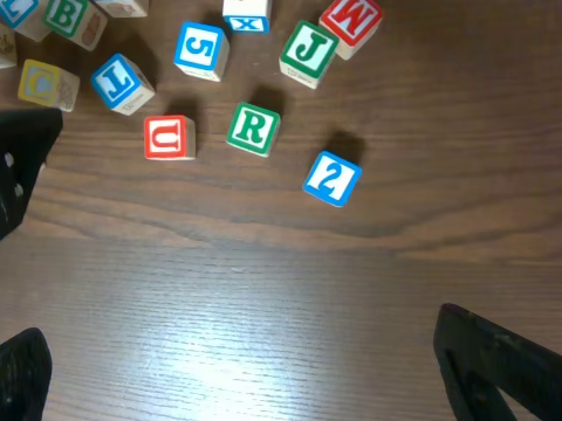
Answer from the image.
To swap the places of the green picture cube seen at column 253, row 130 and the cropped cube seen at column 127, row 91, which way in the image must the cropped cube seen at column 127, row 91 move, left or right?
right
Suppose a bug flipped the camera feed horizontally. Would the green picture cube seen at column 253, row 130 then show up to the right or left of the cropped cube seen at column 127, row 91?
left
